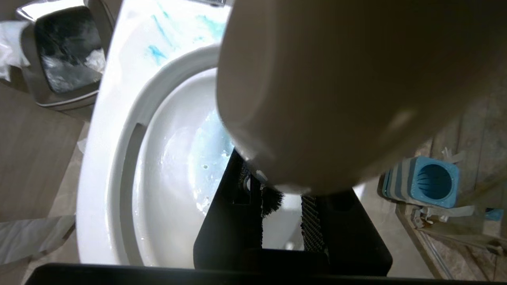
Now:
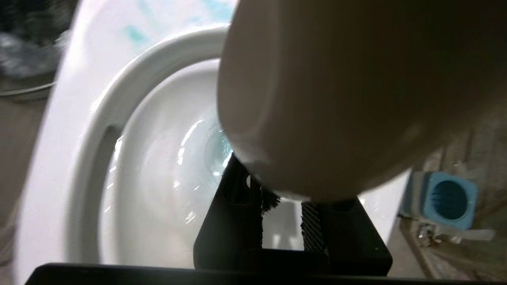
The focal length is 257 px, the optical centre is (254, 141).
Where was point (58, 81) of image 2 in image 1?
[99, 91]
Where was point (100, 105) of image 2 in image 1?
[131, 107]
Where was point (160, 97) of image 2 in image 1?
[175, 100]
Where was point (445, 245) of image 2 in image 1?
[436, 225]
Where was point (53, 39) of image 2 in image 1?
[84, 59]
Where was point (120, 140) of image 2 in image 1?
[145, 137]
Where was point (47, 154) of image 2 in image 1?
[94, 146]
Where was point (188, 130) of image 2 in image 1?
[198, 127]
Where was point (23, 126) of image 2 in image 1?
[59, 133]
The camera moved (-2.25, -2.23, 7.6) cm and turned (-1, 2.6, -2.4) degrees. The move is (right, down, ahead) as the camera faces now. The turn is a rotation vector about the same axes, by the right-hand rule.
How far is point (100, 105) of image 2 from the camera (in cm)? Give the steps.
Same point in image 1: (131, 107)
Lens distortion: small
Corrected for the turn = (131, 107) rotated by (1, -2.6, 2.4) degrees = (118, 96)
Disparity in x = 118 - 100 = 18 px
Pixels from centre = 118 - 254 = -136 px
Depth = (focal length * move right - pixels from centre * move ahead) / disparity = (257 * (-2.25) - (-136) * 7.6) / 18 = (-578.25 - (-1033.6)) / 18 = 455.35 / 18 = 25.3 cm
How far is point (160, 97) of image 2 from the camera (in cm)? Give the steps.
Same point in image 1: (175, 100)
Lens distortion: small
Corrected for the turn = (175, 100) rotated by (1, -2.6, 2.4) degrees = (164, 91)
Disparity in y = 91 - 97 = -6 px, too small to triangulate
Estimated depth ~ 33.1 cm
